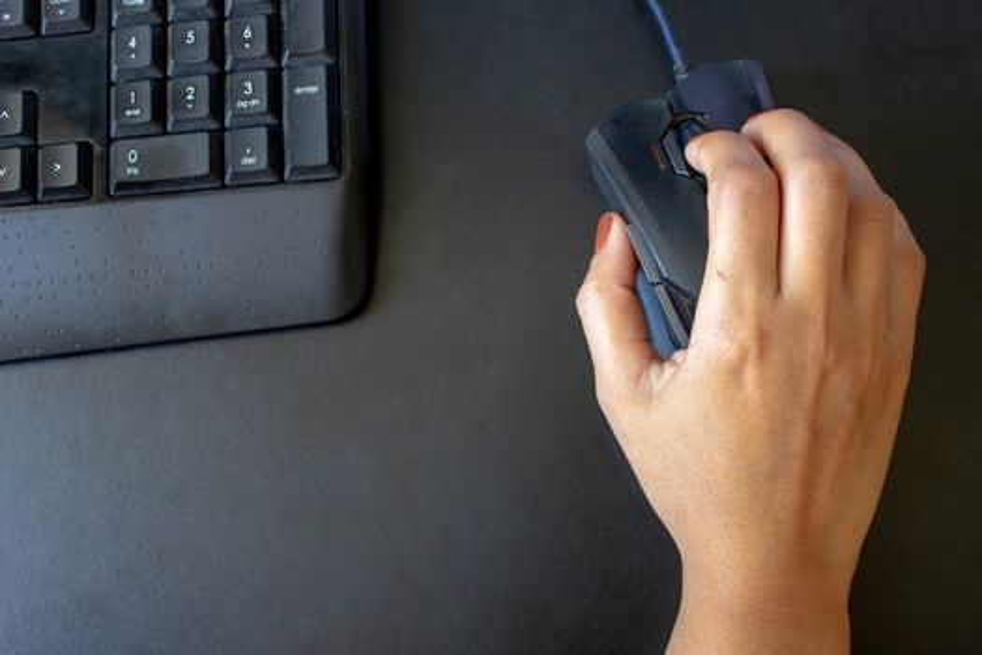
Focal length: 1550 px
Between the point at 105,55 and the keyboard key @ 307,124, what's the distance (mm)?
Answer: 73
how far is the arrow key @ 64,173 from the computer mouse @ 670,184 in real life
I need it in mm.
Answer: 197
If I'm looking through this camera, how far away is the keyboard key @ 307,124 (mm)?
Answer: 509
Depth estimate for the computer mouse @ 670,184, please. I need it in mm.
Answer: 493
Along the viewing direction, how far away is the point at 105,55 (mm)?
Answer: 518
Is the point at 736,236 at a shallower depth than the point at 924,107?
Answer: Yes
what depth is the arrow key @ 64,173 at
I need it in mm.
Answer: 507
